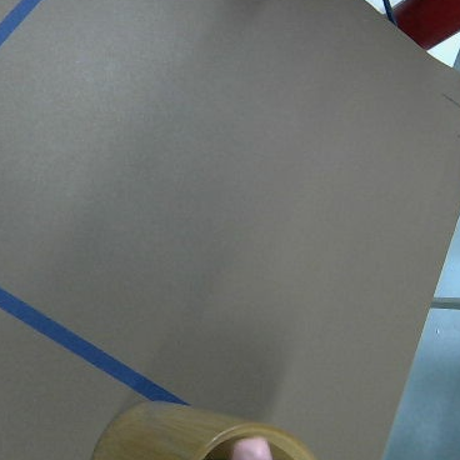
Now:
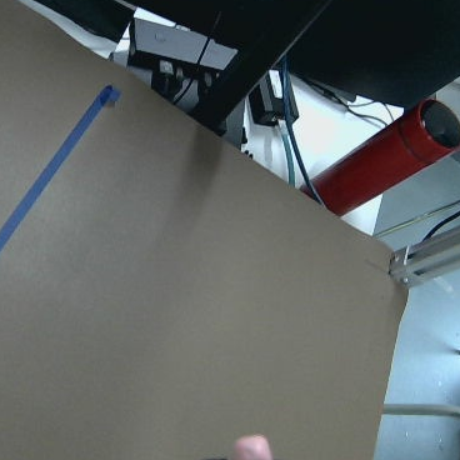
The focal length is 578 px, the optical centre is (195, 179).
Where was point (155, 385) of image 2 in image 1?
[194, 189]
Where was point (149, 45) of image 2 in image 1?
out of view
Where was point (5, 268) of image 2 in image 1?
[29, 38]
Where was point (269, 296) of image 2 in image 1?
[329, 116]
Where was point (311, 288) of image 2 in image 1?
[378, 114]
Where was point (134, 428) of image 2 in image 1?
[167, 229]
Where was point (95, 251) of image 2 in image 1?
[134, 37]
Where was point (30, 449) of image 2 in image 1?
[50, 234]
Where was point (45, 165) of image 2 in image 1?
out of view
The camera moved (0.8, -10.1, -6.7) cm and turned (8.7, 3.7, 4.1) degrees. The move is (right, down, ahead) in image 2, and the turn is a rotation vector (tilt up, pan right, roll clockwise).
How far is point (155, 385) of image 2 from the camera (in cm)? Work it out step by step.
Match in image 1: (194, 189)
Lens distortion: small
Without the rotation = (194, 189) rotated by (-8.7, -3.7, -4.1) degrees = (160, 279)
Shift in y = 279 - 385 = -106 px
Pixels from centre = 279 - 179 = 100 px
Depth = (focal length * move down - pixels from centre * move ahead) / shift = (578 * (-10.1) - 100 * (-6.7)) / (-106) = (-5837.8 - (-670)) / (-106) = -5167.8 / (-106) = 48.8 cm
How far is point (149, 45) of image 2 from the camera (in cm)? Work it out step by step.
Match in image 1: out of view, so can't triangulate
Estimated depth ~ 69.5 cm
